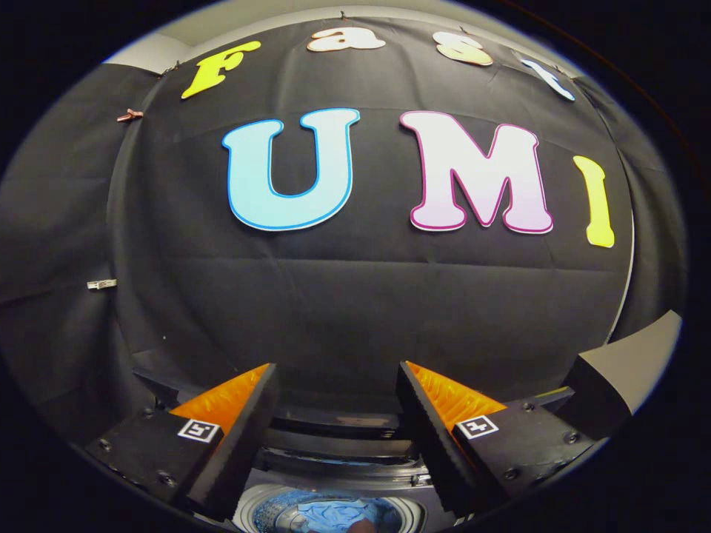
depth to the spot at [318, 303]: 47.9 cm
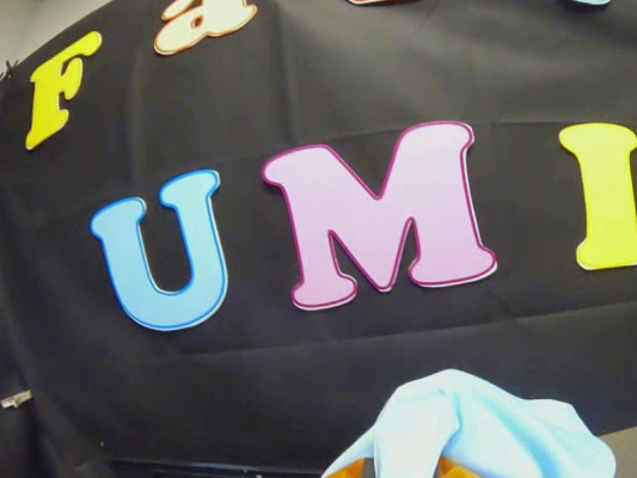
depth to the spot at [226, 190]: 70.5 cm
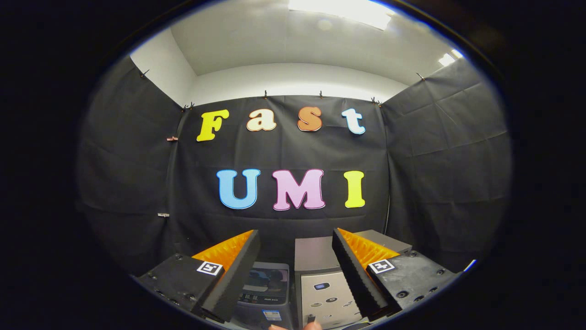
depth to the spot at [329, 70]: 187.7 cm
